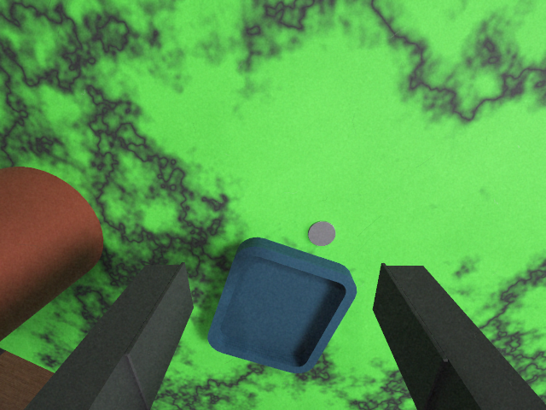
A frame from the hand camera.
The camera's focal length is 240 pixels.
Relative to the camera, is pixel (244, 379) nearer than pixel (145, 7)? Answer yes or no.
No

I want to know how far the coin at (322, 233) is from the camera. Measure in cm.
16.5 cm

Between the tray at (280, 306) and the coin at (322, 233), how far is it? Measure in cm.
6.9 cm

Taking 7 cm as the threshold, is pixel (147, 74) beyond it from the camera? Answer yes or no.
Yes

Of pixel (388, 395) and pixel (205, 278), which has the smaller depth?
Pixel (205, 278)

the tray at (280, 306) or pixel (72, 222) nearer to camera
Pixel (72, 222)

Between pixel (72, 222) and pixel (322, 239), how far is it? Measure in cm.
16.2 cm

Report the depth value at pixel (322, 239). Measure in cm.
16.6 cm

